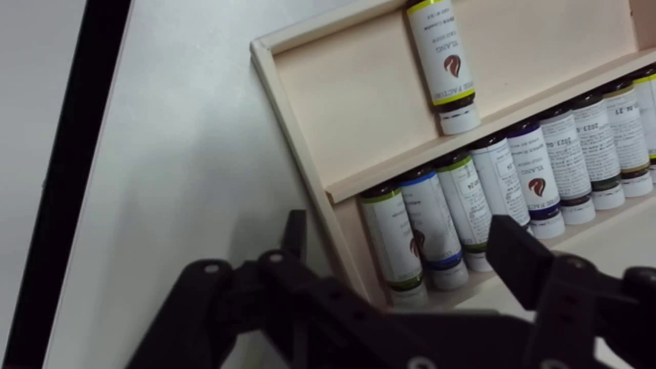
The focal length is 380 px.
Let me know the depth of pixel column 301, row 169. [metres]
0.212
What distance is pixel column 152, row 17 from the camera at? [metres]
0.201
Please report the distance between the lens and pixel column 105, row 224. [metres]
0.207
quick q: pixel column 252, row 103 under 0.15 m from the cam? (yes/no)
no
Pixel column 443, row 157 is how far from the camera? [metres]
0.221
